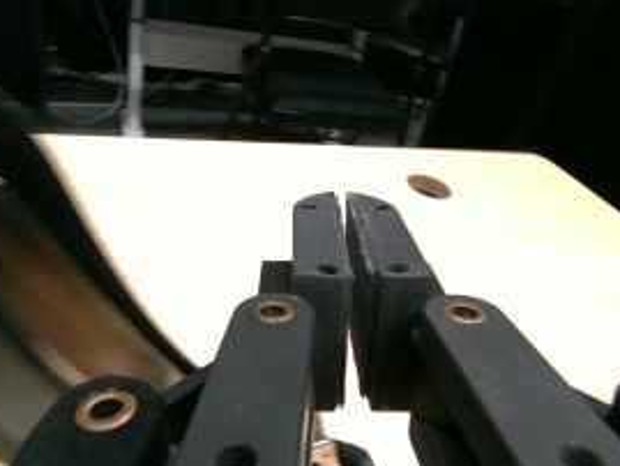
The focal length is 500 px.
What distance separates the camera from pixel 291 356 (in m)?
0.064

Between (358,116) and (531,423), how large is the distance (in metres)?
1.281

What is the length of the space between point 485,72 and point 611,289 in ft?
3.600

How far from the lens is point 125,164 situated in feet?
1.437

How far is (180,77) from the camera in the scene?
2.076 m

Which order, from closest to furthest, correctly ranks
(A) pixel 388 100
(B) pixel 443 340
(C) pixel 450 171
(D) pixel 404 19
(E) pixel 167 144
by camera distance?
(B) pixel 443 340 < (E) pixel 167 144 < (C) pixel 450 171 < (D) pixel 404 19 < (A) pixel 388 100

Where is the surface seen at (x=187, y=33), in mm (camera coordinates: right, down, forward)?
(-403, -658, 1650)

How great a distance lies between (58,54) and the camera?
182.9cm

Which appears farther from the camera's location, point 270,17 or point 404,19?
point 404,19

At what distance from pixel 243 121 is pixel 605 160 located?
100.6 cm

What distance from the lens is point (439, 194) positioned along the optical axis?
53.2 centimetres

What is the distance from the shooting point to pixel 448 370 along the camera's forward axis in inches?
2.60

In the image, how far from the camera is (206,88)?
2.179 meters

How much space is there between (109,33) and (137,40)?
0.326 metres

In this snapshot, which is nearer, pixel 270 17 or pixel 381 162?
pixel 381 162

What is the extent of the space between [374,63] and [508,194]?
4.356 ft

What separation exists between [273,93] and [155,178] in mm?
841

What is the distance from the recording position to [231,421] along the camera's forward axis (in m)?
0.054

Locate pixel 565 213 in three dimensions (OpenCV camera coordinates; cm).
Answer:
(29.2, -2.2, 57.2)

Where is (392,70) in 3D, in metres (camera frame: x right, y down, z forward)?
(0.278, -0.545, 1.685)

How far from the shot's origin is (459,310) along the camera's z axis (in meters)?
0.076

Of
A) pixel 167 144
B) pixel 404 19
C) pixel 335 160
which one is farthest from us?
pixel 404 19

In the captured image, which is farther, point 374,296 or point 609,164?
point 609,164
